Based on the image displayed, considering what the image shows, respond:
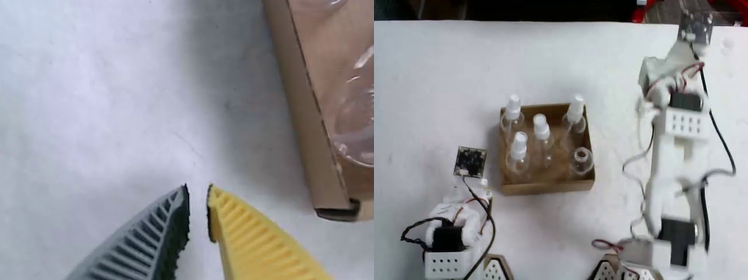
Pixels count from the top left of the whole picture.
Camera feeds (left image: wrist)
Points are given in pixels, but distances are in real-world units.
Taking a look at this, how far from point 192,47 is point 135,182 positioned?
2.80 inches

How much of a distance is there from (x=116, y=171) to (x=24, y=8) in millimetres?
100

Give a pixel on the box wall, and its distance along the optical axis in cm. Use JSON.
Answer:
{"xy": [297, 99], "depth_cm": 14.1}

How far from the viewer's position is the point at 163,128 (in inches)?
6.60

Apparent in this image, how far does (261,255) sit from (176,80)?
100 millimetres

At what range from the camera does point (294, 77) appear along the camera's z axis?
0.456ft

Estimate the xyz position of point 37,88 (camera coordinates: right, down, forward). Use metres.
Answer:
(-0.073, -0.025, 0.178)

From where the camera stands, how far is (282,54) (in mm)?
151

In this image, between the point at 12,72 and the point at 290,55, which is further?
the point at 12,72

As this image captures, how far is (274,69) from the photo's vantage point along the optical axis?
167 mm

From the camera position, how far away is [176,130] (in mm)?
167

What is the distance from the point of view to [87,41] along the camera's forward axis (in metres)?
0.181

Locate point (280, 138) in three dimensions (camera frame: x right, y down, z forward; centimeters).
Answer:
(4.3, -0.1, 16.1)

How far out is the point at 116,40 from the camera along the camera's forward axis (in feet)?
0.588

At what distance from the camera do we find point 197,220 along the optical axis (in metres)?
0.158

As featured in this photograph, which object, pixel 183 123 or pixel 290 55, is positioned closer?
pixel 290 55

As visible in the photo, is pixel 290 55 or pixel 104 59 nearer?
pixel 290 55

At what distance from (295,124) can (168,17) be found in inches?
3.28
